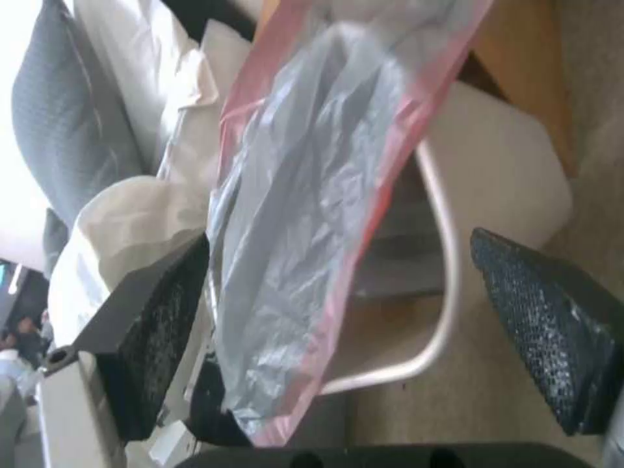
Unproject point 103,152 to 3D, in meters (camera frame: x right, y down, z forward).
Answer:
(-0.417, -0.123, 0.625)

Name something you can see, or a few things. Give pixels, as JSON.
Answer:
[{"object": "trash can", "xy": [449, 260]}]

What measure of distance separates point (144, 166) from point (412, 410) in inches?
28.55

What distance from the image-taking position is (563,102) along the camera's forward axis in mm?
521

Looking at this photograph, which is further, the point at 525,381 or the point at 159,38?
the point at 159,38

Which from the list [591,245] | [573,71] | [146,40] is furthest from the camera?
[146,40]

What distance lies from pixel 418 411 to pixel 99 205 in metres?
0.625

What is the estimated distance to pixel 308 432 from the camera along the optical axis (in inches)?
24.06

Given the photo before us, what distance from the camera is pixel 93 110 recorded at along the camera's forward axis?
0.625 metres

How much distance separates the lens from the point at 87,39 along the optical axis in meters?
0.650

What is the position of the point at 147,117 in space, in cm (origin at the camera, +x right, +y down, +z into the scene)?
(-37.5, -19.9, 71.2)

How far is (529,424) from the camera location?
479mm

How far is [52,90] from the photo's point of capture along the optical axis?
0.606m

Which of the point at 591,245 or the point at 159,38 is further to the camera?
the point at 159,38

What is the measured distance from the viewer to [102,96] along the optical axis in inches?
25.69

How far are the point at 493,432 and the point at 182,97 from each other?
2.431ft

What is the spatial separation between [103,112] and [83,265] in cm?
34.9

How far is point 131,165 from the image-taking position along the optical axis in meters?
0.678
